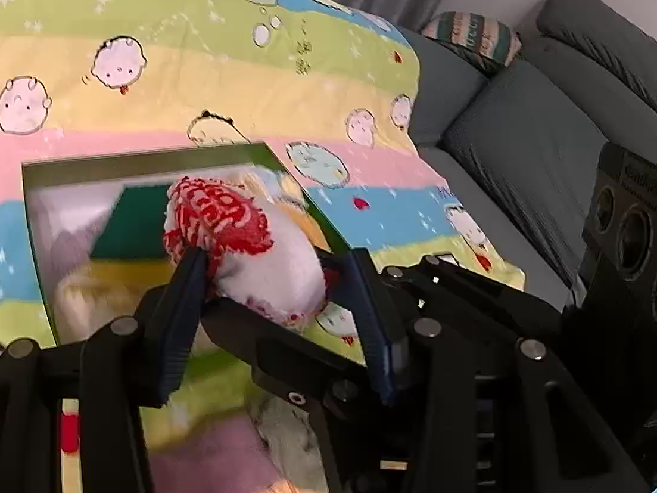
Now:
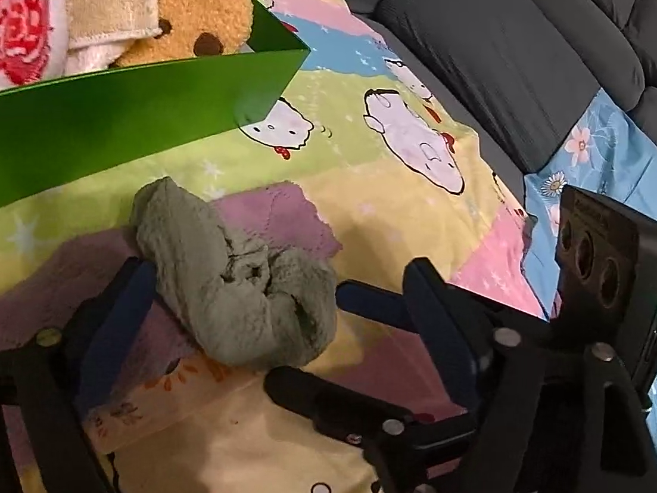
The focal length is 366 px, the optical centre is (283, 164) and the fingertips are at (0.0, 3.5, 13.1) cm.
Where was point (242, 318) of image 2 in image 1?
[312, 467]
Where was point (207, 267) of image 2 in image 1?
[297, 445]
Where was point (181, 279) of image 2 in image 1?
[283, 455]
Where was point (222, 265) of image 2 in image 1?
[304, 442]
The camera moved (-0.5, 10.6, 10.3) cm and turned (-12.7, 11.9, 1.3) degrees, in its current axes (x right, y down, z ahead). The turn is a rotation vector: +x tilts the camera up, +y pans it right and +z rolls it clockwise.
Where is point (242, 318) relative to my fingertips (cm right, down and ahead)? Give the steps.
Same point in image 1: (312, 467)
Lens distortion: too large to triangulate
Depth by eye: about 12.5 cm
Right of the camera: about -1.5 cm
Down from the camera: about 5.6 cm
From the fingertips = (right, down, depth) - fingertips = (-1.5, 5.6, 12.5) - (0.0, 3.5, 13.1) = (-1.5, 2.1, -0.6) cm
Would the fingertips close on that exact spot? no
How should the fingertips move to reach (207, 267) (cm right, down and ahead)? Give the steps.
Same point in image 1: (297, 445)
Lens distortion: too large to triangulate
Depth by eye: about 12.0 cm
Right of the camera: about -2.6 cm
Down from the camera: about 3.5 cm
From the fingertips = (right, down, depth) - fingertips = (-2.6, 3.5, 12.0) - (0.0, 3.5, 13.1) = (-2.6, 0.0, -1.1) cm
Would the fingertips close on that exact spot? maybe
